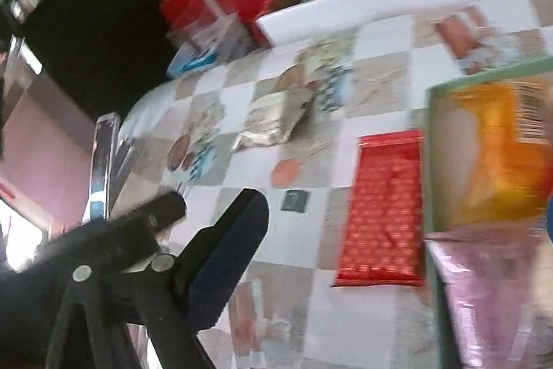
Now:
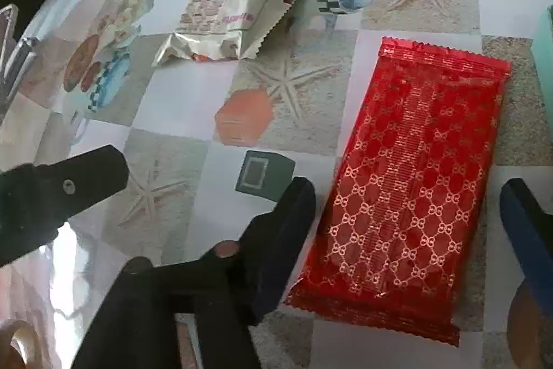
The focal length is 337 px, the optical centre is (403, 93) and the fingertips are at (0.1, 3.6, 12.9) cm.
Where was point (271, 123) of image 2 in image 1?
[298, 175]
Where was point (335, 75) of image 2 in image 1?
[331, 145]
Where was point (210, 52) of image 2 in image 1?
[263, 141]
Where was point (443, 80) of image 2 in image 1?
[387, 150]
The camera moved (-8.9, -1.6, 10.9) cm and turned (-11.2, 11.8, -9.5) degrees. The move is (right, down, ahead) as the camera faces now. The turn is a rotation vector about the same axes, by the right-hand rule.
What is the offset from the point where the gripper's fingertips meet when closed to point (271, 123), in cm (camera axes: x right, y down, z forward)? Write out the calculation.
Same point in image 1: (298, 175)
Lens distortion: too large to triangulate
Depth ≈ 14.2 cm
Right of the camera ≈ -5.9 cm
Down from the camera ≈ 1.3 cm
Offset = (right, down, depth) - fingertips = (-5.9, 1.3, 14.2) - (0.1, 3.6, 12.9) = (-6.0, -2.3, 1.3) cm
Is that point where the fingertips would close? no
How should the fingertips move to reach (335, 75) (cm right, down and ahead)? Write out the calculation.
Same point in image 1: (331, 145)
Lens distortion: small
Without the rotation = (331, 145) rotated by (11.2, -11.8, 9.5) degrees = (252, 61)
Parallax in x = 252 - 335 = -83 px
Pixels from centre = 252 - 403 = -151 px
Depth = (focal length * move right - pixels from centre * move ahead) / parallax = (337 * (-8.9) - (-151) * 10.9) / (-83) = (-2999.3 - (-1645.9)) / (-83) = -1353.4 / (-83) = 16.3 cm
Right of the camera = (x - centre x) * depth / focal length = (335 - 403) * 16.3 / 337 = -3.3 cm
Down from the camera = (y - centre y) * depth / focal length = (75 - 93) * 16.3 / 337 = -0.9 cm
Offset = (right, down, depth) - fingertips = (-3.3, -0.9, 16.3) - (0.1, 3.6, 12.9) = (-3.4, -4.5, 3.4) cm
Is that point where the fingertips would close? no
